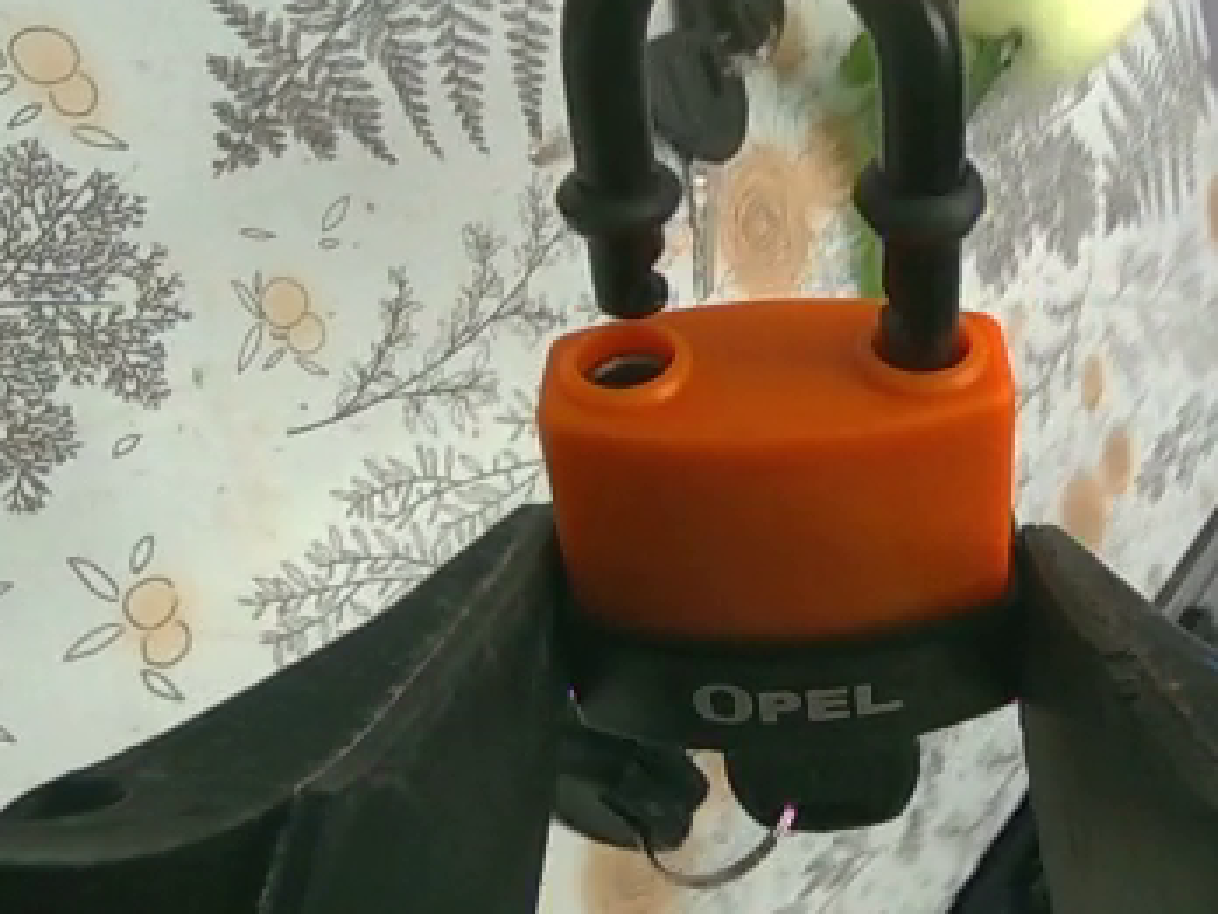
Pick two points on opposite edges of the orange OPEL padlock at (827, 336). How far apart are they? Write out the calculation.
True size ≈ 3.8 cm
Opposite edges: (575, 336), (999, 336)
Size in the image = 999 - 575 = 424 px
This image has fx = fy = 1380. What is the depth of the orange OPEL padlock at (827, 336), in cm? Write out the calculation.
Depth = focal length · true size / size in the image = 1380 · 3.8 / 424 = 12.4 cm
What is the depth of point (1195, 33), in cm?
66.2
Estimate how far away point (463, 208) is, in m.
0.301
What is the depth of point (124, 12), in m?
0.241
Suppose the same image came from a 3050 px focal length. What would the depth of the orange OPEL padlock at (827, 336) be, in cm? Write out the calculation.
Depth = focal length · true size / size in the image = 3050 · 3.8 / 424 = 27.3 cm
